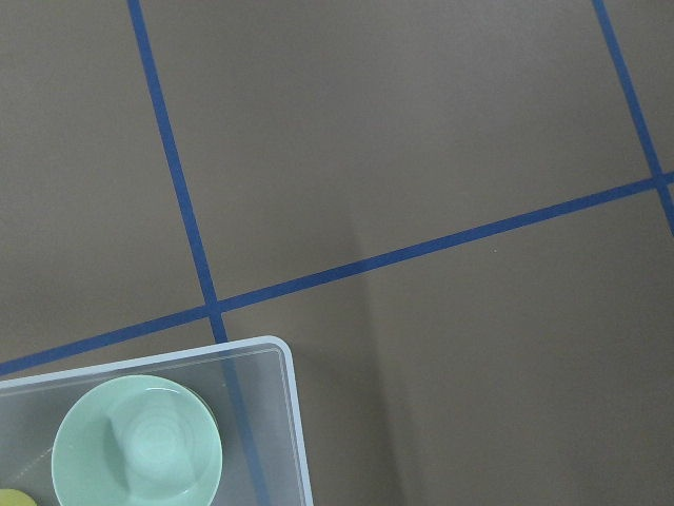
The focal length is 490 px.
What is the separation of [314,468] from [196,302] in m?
0.164

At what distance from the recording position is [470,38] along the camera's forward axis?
0.430m

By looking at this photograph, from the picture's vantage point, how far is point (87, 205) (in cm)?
40.5

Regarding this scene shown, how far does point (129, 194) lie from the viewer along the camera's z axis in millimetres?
407

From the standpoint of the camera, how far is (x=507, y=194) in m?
0.418

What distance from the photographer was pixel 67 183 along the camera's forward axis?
0.406 metres

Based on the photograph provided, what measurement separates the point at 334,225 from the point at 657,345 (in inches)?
11.37

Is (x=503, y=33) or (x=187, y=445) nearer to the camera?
(x=187, y=445)

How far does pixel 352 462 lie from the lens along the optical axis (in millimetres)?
392

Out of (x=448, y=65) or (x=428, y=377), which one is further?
(x=448, y=65)

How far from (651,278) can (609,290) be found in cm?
3.9

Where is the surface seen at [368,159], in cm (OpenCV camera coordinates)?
(2.6, -8.2, 41.6)

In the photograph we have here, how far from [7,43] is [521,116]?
1.462ft

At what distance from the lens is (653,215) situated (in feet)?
1.379

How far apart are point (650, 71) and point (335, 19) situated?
0.929 feet

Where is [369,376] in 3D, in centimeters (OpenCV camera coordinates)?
(2.6, 9.8, 39.9)

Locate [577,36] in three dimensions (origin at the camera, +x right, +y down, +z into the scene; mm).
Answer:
(213, -195, 434)

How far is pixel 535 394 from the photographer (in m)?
0.402

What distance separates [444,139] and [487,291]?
0.439 feet

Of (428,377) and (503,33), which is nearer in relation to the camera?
(428,377)

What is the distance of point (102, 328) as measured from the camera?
0.397 meters
